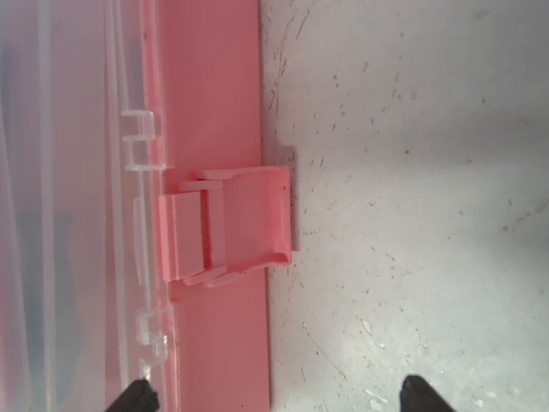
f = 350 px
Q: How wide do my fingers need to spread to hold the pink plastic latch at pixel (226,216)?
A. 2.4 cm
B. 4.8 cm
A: B
